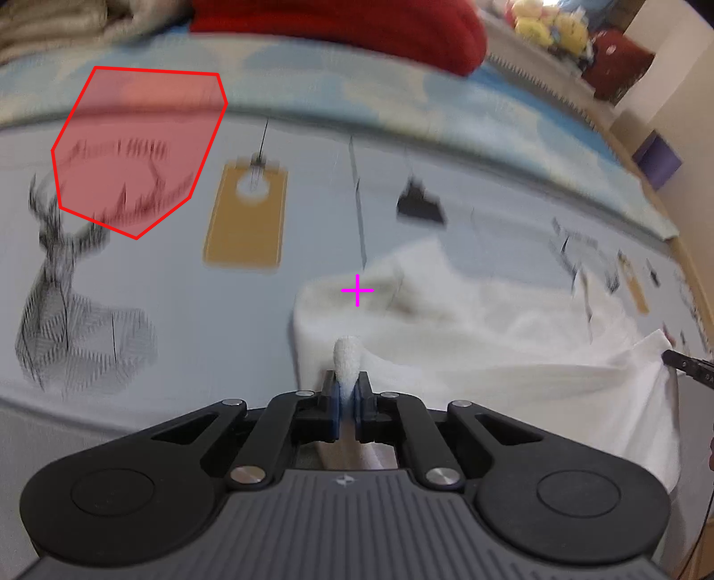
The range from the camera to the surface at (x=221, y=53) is 37.9 centimetres.
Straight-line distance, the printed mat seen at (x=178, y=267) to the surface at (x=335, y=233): 12.8 centimetres.
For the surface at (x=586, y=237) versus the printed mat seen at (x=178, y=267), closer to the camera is the printed mat seen at (x=178, y=267).
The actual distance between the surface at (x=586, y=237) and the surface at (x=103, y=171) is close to 63.4 centimetres.
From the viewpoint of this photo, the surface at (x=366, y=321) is 20.8 centimetres away.
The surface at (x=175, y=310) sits 20.1 centimetres from the camera.
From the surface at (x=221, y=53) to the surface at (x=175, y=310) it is 43.1 centimetres.
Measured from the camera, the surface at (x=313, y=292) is 20.4 centimetres away.
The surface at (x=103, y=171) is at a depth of 23.0 centimetres.
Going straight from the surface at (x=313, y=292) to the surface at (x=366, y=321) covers 3.7 centimetres.
